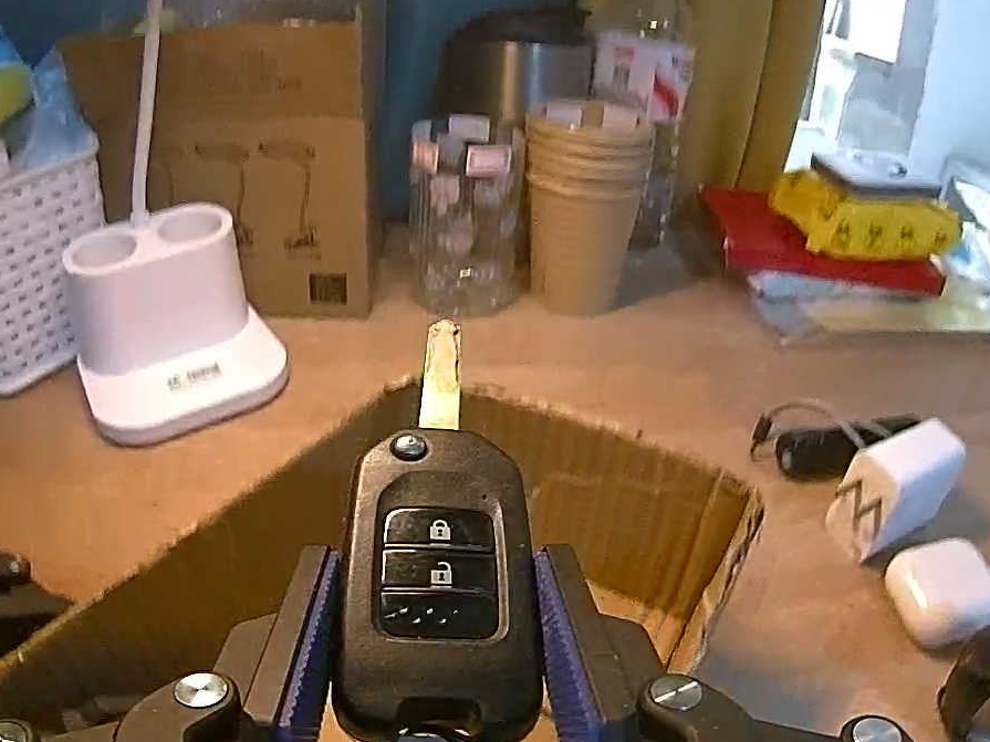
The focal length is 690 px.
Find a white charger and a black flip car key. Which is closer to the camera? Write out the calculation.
White charger: at (896, 486), depth: about 21.7 cm
Black flip car key: at (441, 639), depth: about 10.0 cm
Comparison: 10.0 < 21.7
Answer: black flip car key
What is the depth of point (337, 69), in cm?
29.7
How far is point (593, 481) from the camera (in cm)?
21.8
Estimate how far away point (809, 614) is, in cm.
22.5
